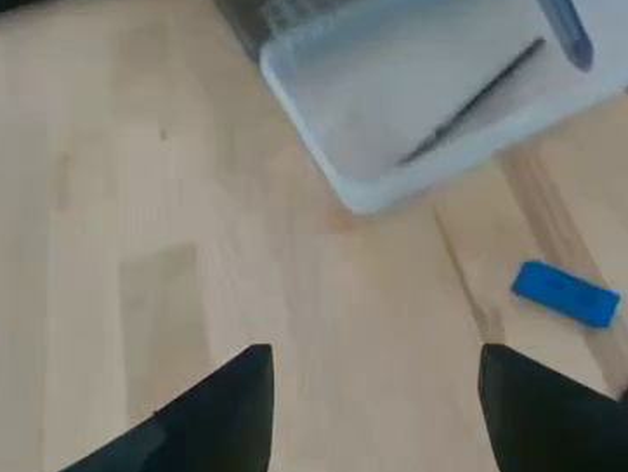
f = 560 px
What left-right shift would put the TCP in line with the dark pencil at x=472, y=103 in mm? No need to be exact. -> Around 78 millimeters right.
Ignoring left-right and up-down, how far ahead of the fingers along the gripper's axis is the dark pencil at x=472, y=103 in mm? No need to be exact. -> Roughly 268 millimeters.
How far should the fingers shift up or down, in the wrist frame, to be in line with the dark pencil at x=472, y=103 in mm? No need to be exact. -> Around 36 millimeters up, I think.
